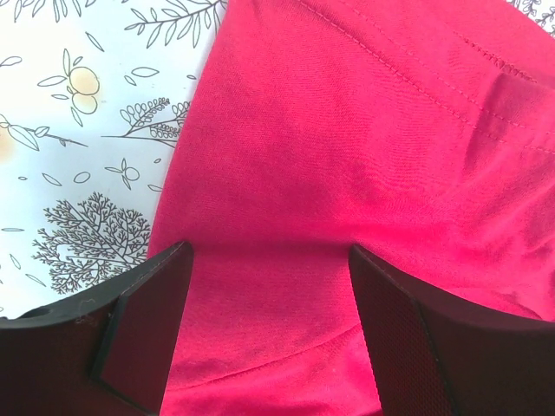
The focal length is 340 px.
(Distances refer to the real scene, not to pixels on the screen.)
Point (75,372) lies at a distance from point (513,316) of about 0.091 m.
Point (369,123) has a depth from the camera of 0.129 m.
Along the optical axis, point (290,230) is offset behind point (230,19) by 0.034 m.
The distance from the camera to point (447,335) is 0.066 m.
